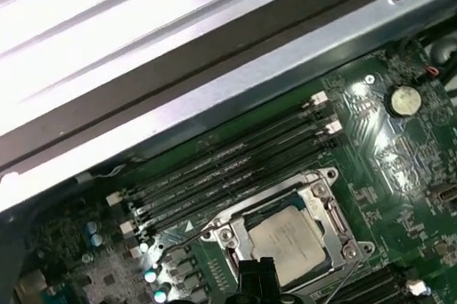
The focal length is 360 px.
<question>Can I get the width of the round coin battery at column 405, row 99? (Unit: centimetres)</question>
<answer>about 2.2 centimetres</answer>
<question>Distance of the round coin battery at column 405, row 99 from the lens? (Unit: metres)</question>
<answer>about 0.235 metres</answer>
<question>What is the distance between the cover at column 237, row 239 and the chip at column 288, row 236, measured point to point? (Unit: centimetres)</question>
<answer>about 3.3 centimetres</answer>
